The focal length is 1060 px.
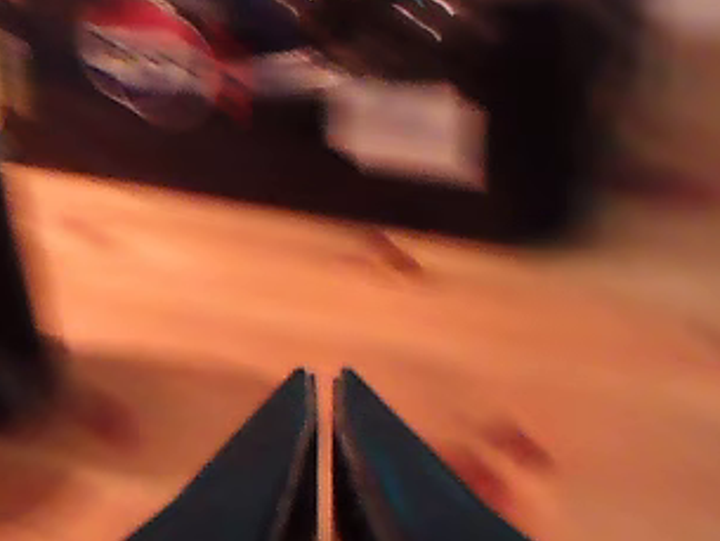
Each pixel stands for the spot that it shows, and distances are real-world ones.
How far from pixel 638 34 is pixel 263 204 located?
23.8 centimetres

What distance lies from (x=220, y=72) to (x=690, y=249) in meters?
0.221

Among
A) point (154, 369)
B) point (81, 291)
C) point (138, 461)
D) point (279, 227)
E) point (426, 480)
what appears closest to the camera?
point (426, 480)

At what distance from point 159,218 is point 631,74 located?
275 millimetres

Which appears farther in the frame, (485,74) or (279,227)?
(279,227)

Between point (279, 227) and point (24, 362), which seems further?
point (279, 227)

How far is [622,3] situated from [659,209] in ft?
0.338

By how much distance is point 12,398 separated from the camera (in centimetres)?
39.2

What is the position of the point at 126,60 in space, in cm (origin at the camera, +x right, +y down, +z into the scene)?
(-11.1, -10.0, 49.8)

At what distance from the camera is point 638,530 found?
13.51 inches

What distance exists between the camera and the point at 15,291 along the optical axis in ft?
1.239

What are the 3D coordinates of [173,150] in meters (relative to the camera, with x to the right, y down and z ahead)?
(-0.091, -0.058, 0.513)

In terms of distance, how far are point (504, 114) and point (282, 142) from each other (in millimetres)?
106

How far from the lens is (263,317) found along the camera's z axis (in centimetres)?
44.0

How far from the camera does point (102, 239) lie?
0.494 meters

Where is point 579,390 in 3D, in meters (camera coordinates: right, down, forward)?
(0.079, 0.043, 0.396)

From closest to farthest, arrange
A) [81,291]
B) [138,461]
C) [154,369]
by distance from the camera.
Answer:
[138,461]
[154,369]
[81,291]

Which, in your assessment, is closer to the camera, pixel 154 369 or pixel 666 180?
pixel 154 369

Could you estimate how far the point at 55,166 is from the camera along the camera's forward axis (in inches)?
21.59

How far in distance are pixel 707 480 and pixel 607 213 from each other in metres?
0.166

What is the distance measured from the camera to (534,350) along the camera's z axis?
0.417m

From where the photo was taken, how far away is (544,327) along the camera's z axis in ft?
1.402

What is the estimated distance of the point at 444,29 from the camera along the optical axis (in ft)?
1.418
